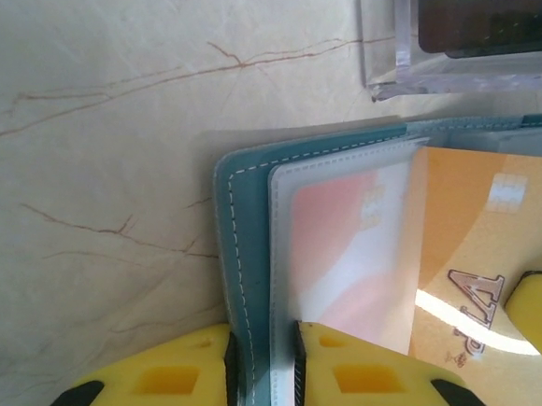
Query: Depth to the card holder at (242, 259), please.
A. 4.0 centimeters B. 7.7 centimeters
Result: B. 7.7 centimeters
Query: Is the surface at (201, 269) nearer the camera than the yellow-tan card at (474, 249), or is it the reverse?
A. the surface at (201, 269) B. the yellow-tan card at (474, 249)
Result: A. the surface at (201, 269)
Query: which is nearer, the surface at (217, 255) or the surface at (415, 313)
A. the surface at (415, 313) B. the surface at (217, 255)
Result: B. the surface at (217, 255)
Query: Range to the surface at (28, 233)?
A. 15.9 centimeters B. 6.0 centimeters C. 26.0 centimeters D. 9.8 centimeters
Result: B. 6.0 centimeters
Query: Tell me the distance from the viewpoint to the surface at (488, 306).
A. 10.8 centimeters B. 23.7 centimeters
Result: A. 10.8 centimeters
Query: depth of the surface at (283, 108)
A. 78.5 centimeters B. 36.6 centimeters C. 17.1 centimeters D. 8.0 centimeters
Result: D. 8.0 centimeters
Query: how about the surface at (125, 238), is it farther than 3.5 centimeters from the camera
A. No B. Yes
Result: B. Yes
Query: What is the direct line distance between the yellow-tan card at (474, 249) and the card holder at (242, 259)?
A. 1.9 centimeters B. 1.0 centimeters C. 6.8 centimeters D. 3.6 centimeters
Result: C. 6.8 centimeters
